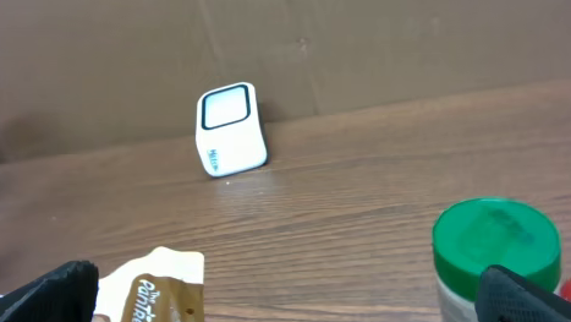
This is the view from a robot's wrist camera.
**Question:** How much distance separates the camera from point (135, 114)?
a. 1440mm
b. 757mm
**Answer:** b

**Question:** How far is point (490, 17) from where the picture was taken?
a. 742mm
b. 1087mm
c. 507mm
**Answer:** c

**Question:** Say which is more distant from the camera: point (351, 75) or point (384, 298).
a. point (384, 298)
b. point (351, 75)
**Answer:** b

**Question:** I'm trying to figure out if point (401, 235) or point (347, 125) is closer to the camera. Which?
a. point (347, 125)
b. point (401, 235)
**Answer:** b

**Question:** Compute the depth of point (512, 76) in camera coordinates.
a. 204mm
b. 539mm
c. 331mm
d. 877mm
**Answer:** b

**Question:** Estimate the real-world distance between point (401, 235) and point (490, 17).
a. 337mm
b. 517mm
c. 220mm
**Answer:** a

